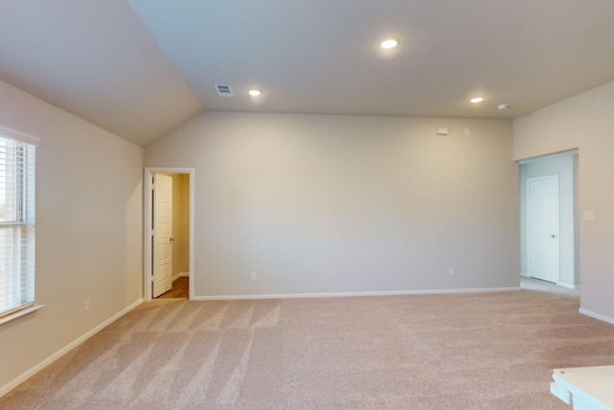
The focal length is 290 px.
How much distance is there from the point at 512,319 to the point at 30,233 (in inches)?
202

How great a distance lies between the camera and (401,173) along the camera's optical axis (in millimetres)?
4784

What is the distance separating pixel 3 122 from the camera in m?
2.24

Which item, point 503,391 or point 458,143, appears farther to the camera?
point 458,143

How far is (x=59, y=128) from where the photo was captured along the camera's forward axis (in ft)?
9.25

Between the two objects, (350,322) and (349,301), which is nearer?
(350,322)

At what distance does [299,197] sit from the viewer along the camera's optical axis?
4.59 m

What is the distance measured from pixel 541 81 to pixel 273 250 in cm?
407

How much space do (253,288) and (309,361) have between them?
205 centimetres

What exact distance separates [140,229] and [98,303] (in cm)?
129

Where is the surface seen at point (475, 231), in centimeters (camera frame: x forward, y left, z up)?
(486, -279, -44)

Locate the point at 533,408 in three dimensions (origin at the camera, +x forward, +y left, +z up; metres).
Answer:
(1.97, -1.54, -1.38)

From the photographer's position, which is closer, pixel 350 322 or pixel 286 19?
pixel 286 19

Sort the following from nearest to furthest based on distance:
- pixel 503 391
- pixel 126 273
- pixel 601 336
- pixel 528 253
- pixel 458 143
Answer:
pixel 503 391, pixel 601 336, pixel 126 273, pixel 458 143, pixel 528 253

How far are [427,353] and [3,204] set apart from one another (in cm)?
381

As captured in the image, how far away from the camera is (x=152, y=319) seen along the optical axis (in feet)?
12.0

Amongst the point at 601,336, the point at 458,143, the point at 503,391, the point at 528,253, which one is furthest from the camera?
the point at 528,253

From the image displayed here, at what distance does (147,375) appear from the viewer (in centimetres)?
240

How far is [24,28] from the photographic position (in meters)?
1.92

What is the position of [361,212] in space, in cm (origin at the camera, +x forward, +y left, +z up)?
(469, -87, -12)

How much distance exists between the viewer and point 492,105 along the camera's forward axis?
14.2 ft

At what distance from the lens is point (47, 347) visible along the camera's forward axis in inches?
102

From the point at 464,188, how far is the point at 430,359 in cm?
315
